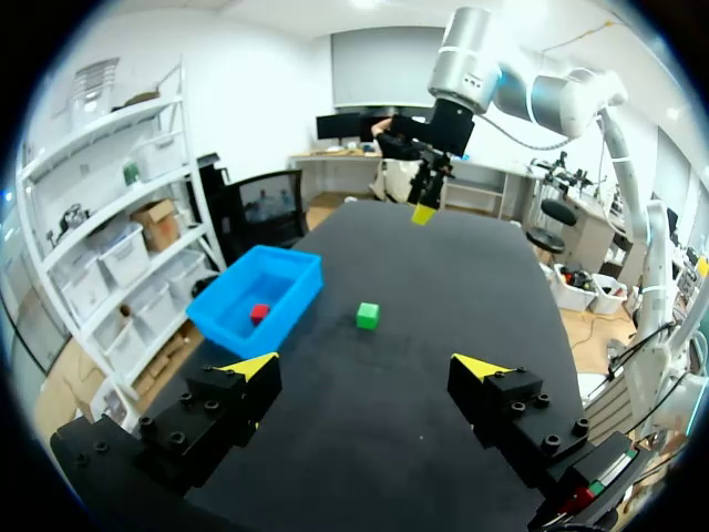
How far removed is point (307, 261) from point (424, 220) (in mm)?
237

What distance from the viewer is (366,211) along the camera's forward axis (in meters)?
0.828

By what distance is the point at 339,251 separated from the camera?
598mm

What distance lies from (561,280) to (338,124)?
310.2 cm

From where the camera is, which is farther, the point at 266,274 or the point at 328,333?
the point at 266,274

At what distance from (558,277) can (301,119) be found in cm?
323.3

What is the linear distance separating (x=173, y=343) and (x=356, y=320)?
4.623ft

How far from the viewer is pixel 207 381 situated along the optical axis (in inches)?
2.39

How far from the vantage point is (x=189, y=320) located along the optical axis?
4.286 feet

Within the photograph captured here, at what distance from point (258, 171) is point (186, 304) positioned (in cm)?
156.5

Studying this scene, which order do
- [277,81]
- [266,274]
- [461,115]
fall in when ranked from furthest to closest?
[277,81] → [266,274] → [461,115]

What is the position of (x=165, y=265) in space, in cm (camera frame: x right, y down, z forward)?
(-137.3, -4.1, 118.2)

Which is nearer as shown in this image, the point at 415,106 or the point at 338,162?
the point at 415,106

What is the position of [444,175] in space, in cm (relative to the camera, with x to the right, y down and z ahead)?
(10.7, -12.8, 28.2)

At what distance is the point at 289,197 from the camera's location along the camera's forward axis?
3.868 feet

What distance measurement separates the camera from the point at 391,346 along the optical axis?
354 millimetres

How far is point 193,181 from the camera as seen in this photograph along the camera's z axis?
1057 millimetres

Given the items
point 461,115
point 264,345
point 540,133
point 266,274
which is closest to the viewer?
point 461,115

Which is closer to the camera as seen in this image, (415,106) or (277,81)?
(277,81)

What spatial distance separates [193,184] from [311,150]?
7.022ft

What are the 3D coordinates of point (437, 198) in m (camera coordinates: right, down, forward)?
(0.099, -0.099, 0.300)

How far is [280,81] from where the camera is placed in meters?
1.879

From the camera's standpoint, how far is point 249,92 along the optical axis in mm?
1599
